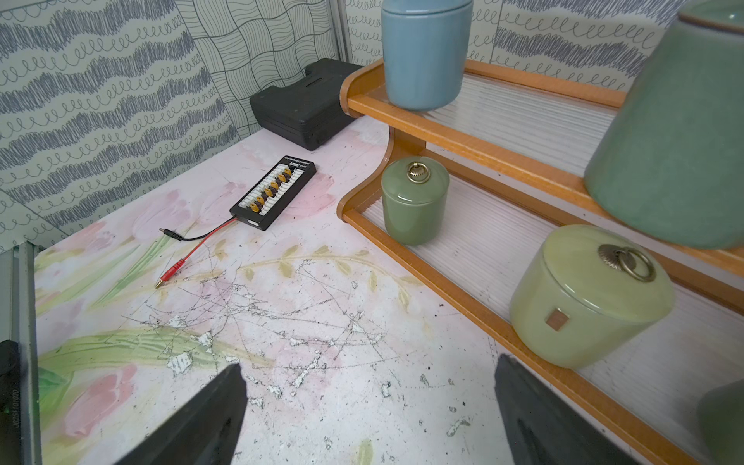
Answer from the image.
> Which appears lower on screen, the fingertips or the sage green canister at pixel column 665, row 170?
the fingertips
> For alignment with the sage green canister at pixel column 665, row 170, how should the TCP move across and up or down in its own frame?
137mm right, 56mm up
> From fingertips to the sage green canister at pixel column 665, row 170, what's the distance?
159mm
